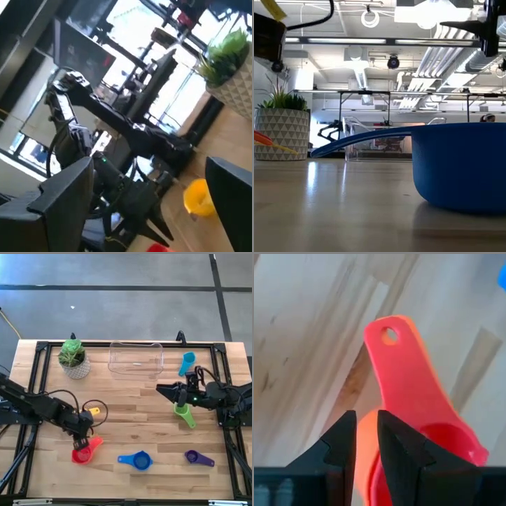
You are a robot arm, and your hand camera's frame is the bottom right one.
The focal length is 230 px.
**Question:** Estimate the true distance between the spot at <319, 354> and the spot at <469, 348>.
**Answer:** Approximately 136 mm.

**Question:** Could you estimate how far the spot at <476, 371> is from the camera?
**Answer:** It's 223 mm away.

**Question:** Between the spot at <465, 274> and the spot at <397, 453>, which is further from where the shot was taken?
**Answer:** Probably the spot at <465, 274>.

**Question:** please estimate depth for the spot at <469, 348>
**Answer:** It's about 216 mm away.

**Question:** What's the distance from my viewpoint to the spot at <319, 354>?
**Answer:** It's 159 mm away.

